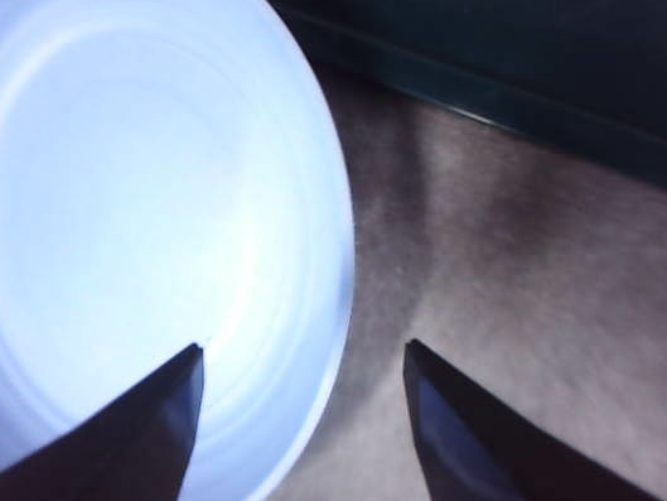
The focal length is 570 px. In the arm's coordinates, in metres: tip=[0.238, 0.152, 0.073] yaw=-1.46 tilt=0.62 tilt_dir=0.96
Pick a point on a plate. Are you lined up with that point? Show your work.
Plate: pixel (120, 187)
Spot straight below the gripper: (351, 341)
Gap right in the picture ≈ -0.096 m
Gap up in the picture ≈ 0.044 m
Picture right, in the arm's axes = (cos(yaw), sin(yaw)) = (cos(-1.46), sin(-1.46)) = (0.111, -0.994)
Picture up, in the arm's axes = (-sin(yaw), cos(yaw)) = (0.994, 0.111)
Move = gap right × picture right + gap up × picture up = -0.096 × (0.111, -0.994) + 0.044 × (0.994, 0.111) = (0.033, 0.100) m
Target = tip + move = (0.238, 0.152) + (0.033, 0.100) = (0.271, 0.252) m
Distance to move = √(0.033² + 0.100²) = 0.105 m
Lined up (within 0.02 m)? 0.105 ≥ 0.02, so no
